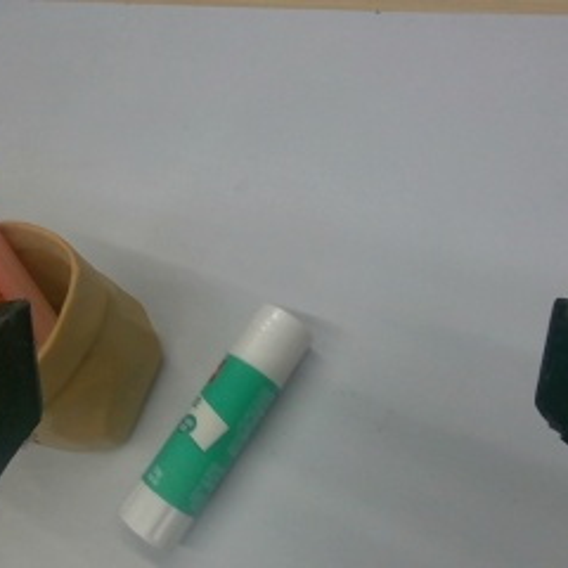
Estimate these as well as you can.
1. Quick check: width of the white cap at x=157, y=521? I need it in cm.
1.3 cm
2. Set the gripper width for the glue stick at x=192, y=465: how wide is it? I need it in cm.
2.3 cm
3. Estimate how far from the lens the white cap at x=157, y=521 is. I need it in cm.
17.6 cm
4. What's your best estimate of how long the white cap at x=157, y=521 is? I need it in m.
0.022 m
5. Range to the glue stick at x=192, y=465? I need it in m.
0.182 m
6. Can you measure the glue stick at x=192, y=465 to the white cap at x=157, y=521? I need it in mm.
22 mm
